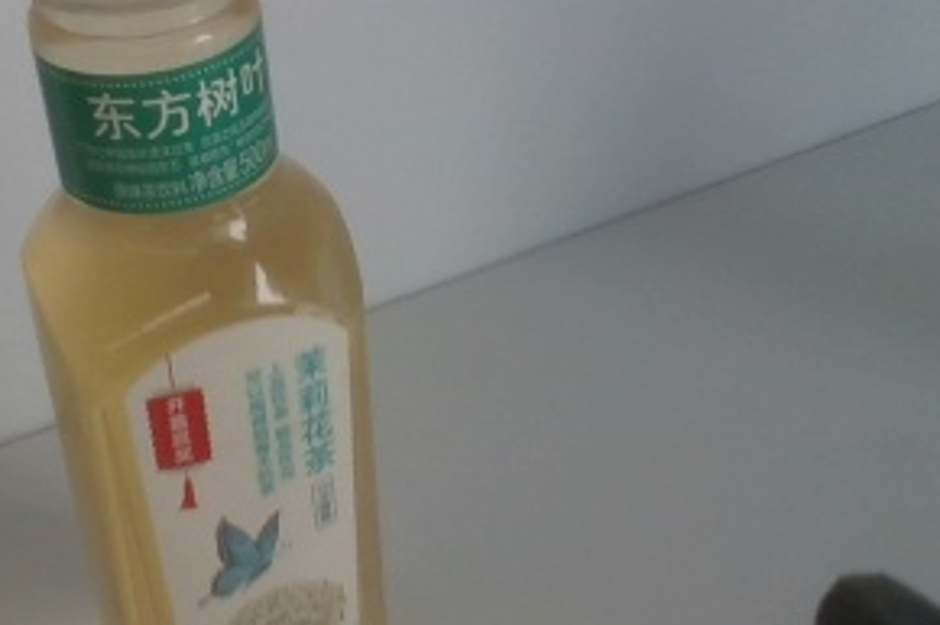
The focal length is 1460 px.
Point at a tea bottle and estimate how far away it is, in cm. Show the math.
Position in the image: (192, 328)
Endpoints: (36, 334), (355, 262)
Size in the image = sqrt((355 - 36)^2 + (334 - 262)^2) = 327 px
Physical size ≈ 6.0 cm
Distance from the camera = focal length * physical size / size in the image = 1460 * 6.0 / 327 = 26.8 cm
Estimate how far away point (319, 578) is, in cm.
29.9
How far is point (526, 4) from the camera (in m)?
0.437
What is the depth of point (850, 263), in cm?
47.5
